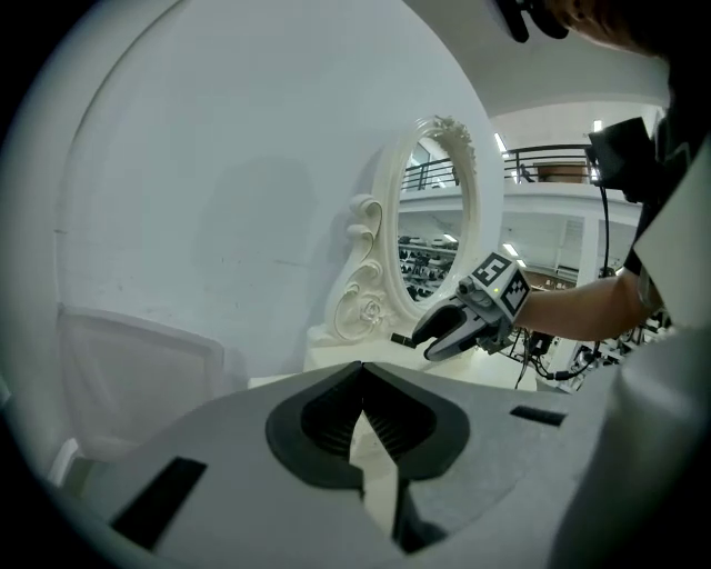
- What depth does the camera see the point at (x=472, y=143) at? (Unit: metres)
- 0.443 metres.
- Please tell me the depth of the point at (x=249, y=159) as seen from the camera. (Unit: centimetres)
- 25.8 centimetres.
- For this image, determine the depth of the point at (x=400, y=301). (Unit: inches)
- 17.1 inches.
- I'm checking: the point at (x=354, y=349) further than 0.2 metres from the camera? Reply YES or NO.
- YES.
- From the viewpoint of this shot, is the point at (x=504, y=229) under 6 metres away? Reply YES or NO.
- YES.
